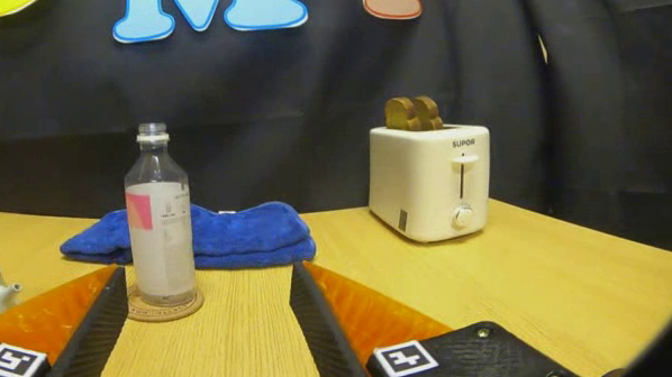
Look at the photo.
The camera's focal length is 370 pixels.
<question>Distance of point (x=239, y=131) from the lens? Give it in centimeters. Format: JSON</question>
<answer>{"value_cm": 60.4}</answer>
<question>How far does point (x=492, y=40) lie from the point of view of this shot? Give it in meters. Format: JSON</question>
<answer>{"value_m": 0.674}</answer>
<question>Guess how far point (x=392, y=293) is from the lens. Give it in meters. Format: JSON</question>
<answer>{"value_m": 0.356}</answer>
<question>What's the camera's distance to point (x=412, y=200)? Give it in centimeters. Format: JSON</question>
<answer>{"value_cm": 47.0}</answer>
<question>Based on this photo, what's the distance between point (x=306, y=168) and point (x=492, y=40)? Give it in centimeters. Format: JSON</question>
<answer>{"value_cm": 50.9}</answer>
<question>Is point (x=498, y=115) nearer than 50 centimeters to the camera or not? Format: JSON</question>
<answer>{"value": false}</answer>
